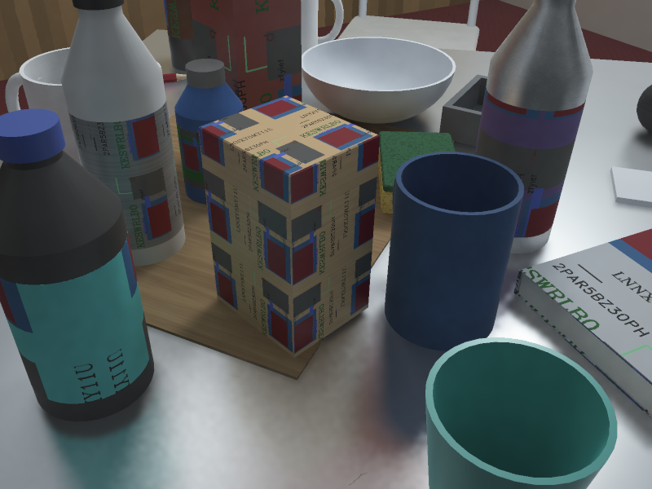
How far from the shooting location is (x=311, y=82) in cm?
63.9

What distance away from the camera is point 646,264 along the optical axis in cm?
44.5

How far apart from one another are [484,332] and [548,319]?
2.06 inches

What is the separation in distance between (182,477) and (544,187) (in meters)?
0.310

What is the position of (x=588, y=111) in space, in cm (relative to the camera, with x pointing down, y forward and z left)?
(-15.0, 71.2, -29.4)

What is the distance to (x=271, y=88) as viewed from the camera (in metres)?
0.548

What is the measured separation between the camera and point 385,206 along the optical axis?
0.522 metres

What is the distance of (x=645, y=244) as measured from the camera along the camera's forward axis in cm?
46.5

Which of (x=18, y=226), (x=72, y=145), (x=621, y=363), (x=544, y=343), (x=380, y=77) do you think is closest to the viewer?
(x=18, y=226)

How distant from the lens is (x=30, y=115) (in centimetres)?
29.3

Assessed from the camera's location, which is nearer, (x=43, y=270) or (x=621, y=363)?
(x=43, y=270)

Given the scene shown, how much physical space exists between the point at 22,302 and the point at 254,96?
11.55 inches

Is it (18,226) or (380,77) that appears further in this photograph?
(380,77)

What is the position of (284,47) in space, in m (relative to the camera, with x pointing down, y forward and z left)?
(-0.166, 0.536, 0.035)

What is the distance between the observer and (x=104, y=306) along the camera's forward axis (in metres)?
0.320

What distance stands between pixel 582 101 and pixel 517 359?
221 millimetres

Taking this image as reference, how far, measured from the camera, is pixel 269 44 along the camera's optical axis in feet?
1.722
